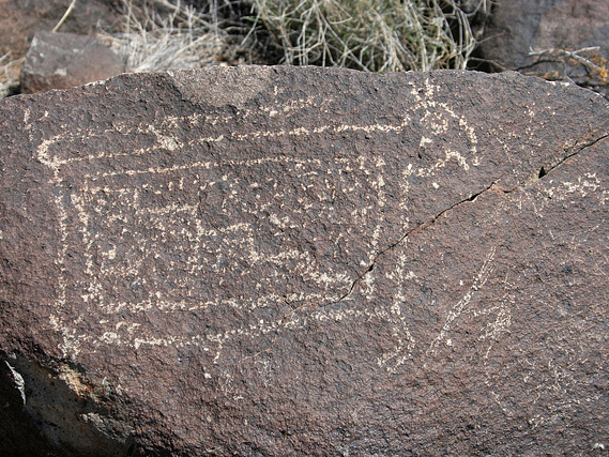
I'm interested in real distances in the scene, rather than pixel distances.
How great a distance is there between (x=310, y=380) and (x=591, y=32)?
77.8 inches

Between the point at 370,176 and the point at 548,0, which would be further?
the point at 548,0

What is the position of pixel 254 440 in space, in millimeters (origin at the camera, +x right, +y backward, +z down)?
(-118, -1405, 495)

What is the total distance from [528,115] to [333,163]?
0.55 m

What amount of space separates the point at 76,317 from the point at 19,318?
136 mm

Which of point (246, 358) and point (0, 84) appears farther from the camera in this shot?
point (0, 84)

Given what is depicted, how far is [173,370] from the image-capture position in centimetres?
142

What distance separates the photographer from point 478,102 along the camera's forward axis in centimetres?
162

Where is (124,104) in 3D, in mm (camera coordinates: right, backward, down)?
(-484, -1617, -334)

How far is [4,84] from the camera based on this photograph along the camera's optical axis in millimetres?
2932

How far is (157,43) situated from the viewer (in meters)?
2.97

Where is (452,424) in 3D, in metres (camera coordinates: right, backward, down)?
(0.35, -1.44, 0.47)

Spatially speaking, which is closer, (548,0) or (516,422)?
(516,422)

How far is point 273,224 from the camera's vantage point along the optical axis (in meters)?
1.51

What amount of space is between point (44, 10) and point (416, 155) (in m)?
2.32

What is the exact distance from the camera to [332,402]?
1.41m

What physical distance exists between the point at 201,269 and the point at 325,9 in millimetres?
1700

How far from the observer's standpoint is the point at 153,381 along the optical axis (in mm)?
1416

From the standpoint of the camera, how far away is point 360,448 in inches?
55.5

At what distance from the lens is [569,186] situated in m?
1.58

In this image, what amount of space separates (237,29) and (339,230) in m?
1.84
